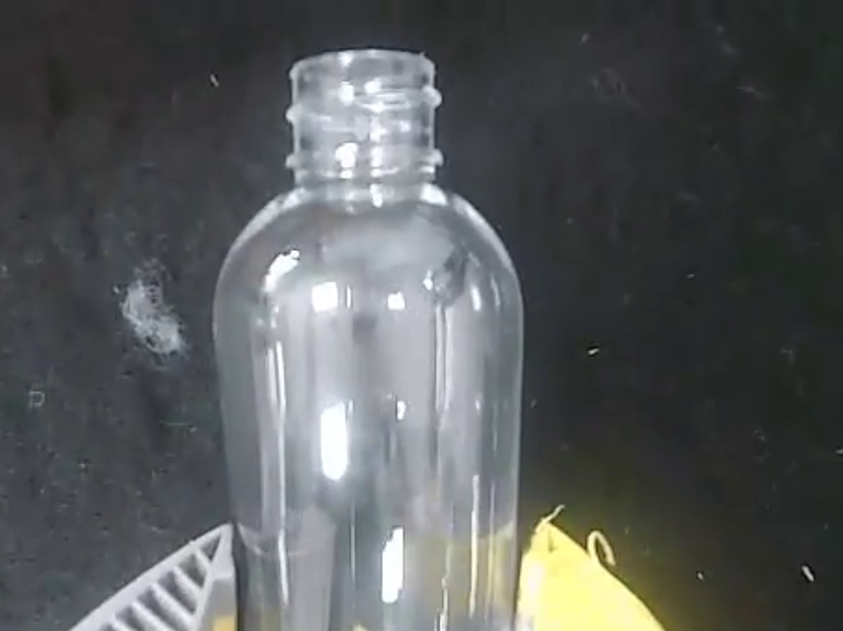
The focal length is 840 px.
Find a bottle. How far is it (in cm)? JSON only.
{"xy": [370, 310], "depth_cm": 10.7}
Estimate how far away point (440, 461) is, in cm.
11.2
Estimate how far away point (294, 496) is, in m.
0.114
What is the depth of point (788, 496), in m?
0.147
